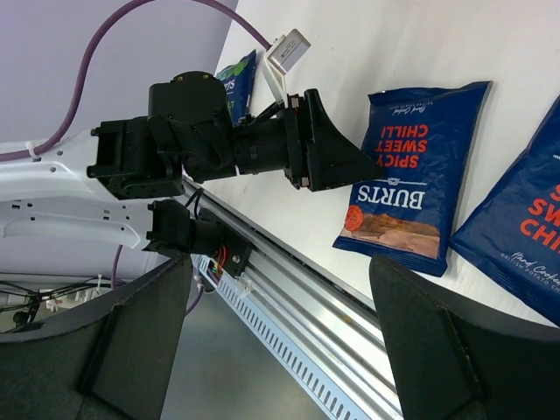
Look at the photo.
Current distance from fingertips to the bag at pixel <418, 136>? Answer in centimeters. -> approx. 27.2 cm
